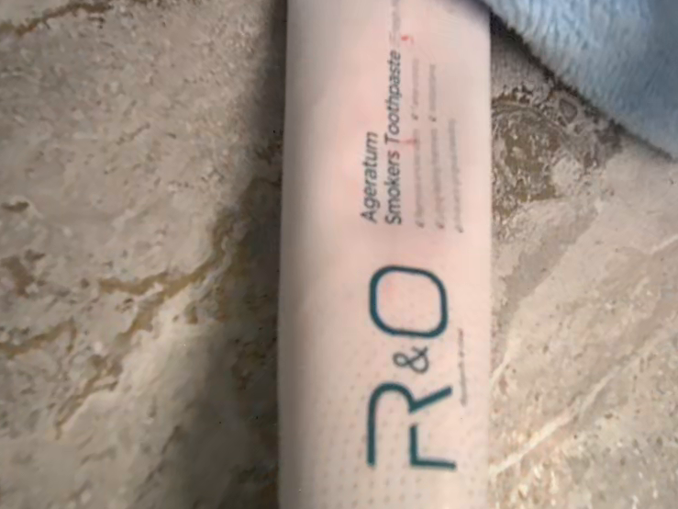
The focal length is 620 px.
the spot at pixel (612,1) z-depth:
0.125 metres
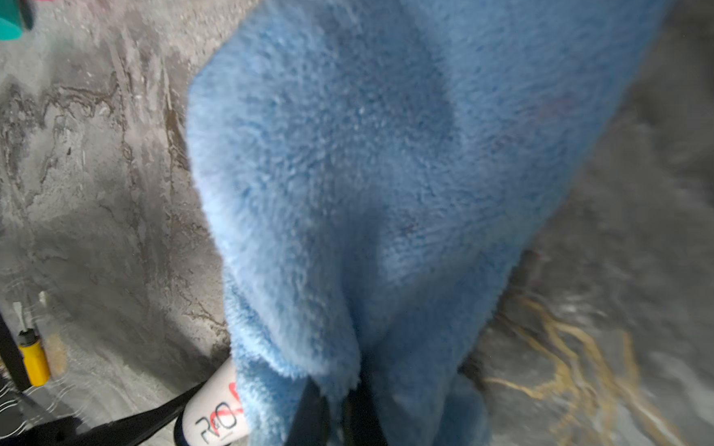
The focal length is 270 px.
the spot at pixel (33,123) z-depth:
0.191 metres
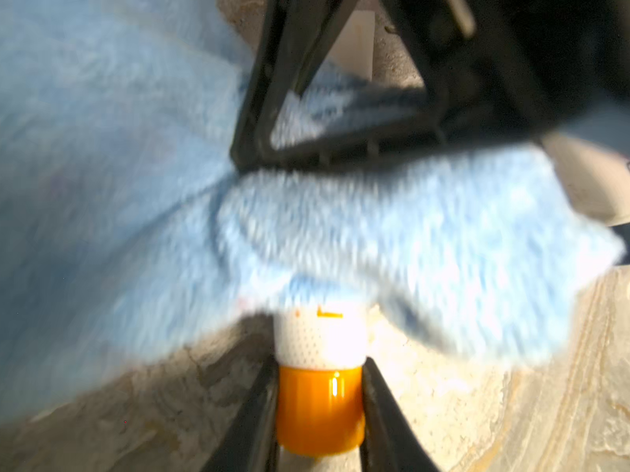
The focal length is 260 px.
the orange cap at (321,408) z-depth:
0.079 metres
